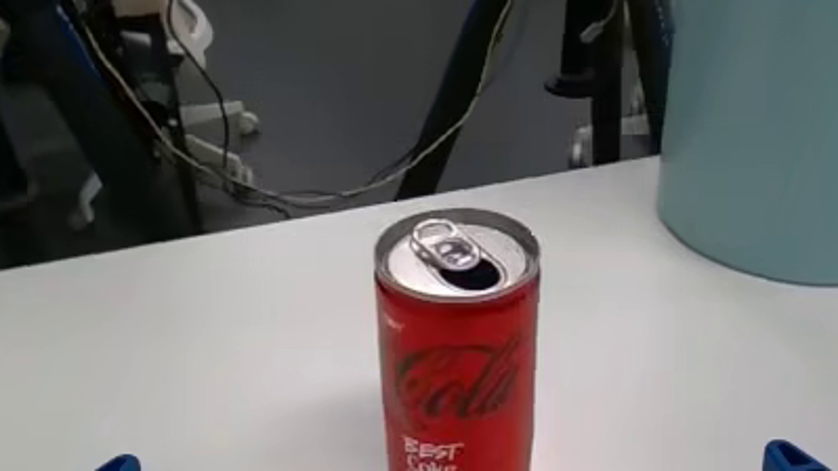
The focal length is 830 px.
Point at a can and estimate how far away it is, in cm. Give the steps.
Position in the image: (458, 398)
Edges: (381, 370), (534, 370)
Size in the image = 534 - 381 = 153 px
Physical size ≈ 4.9 cm
Depth = focal length · physical size / size in the image = 830 · 4.9 / 153 = 26.6 cm
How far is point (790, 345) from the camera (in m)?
0.37
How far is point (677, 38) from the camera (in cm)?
42.4
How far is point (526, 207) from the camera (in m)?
0.49
